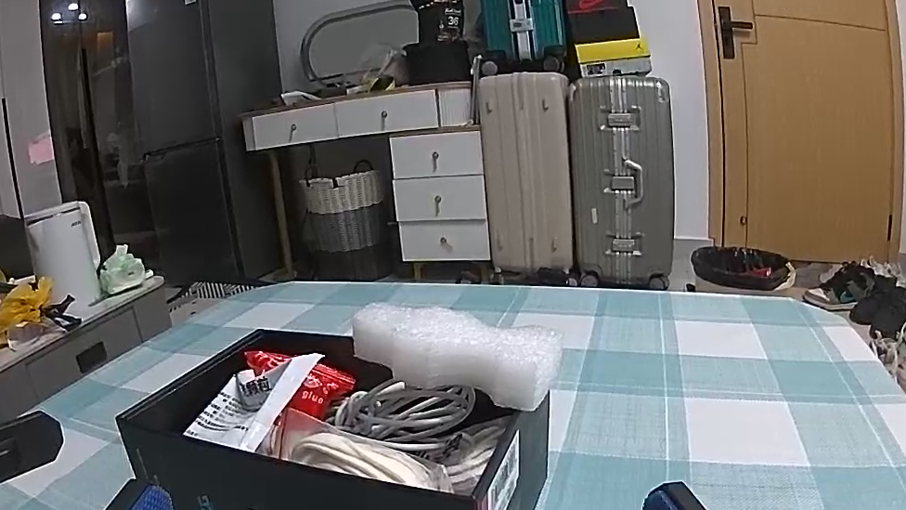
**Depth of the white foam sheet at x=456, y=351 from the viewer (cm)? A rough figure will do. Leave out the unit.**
23

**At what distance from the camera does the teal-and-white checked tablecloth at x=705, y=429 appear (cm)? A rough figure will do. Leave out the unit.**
32

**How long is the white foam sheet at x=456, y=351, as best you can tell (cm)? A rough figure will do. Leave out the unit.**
9

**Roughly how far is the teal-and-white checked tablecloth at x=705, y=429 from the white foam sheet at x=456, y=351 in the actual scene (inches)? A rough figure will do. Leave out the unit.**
8

